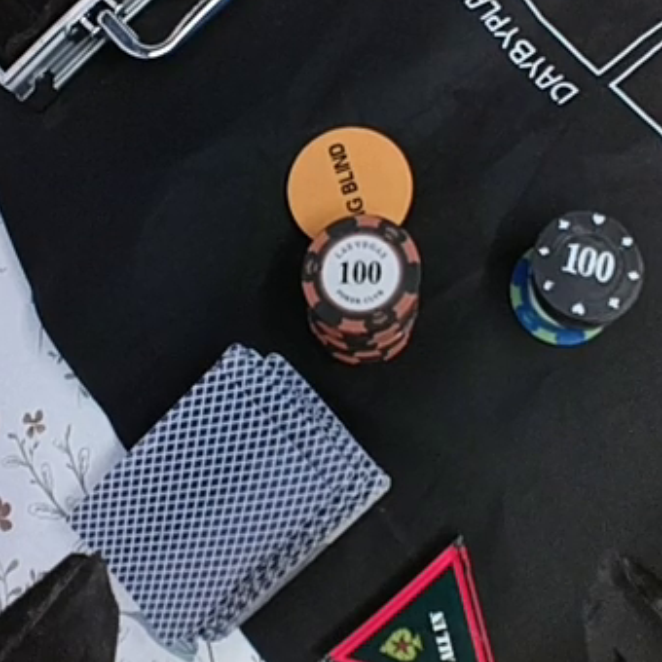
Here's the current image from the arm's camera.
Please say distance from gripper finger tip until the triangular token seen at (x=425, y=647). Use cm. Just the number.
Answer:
14.2
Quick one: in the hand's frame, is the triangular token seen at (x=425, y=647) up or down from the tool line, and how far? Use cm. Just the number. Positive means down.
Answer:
12.4
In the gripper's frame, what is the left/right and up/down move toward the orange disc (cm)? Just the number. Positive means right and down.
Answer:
[0.0, -0.8]
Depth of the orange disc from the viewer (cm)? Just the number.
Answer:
25.6
